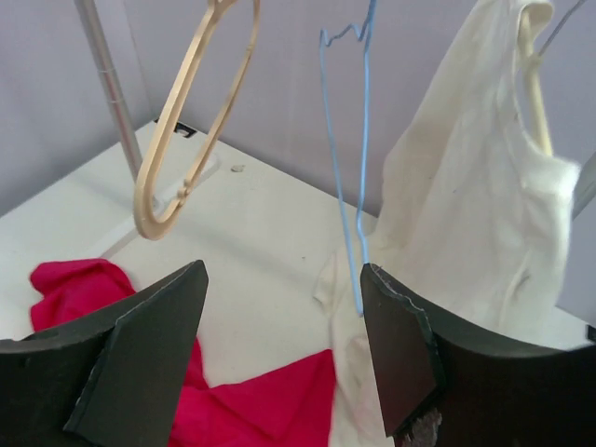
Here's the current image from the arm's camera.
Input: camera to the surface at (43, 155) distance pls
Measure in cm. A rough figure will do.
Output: About 71 cm from the camera.
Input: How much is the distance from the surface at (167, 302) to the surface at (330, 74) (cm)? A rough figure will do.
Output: Approximately 58 cm.
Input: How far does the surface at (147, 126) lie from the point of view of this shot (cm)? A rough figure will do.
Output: Roughly 86 cm.
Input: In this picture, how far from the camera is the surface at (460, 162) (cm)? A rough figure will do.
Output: Somewhere near 36 cm.
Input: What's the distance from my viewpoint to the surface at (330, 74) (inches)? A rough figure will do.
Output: 24 in, roughly.
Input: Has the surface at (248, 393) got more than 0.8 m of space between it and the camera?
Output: no
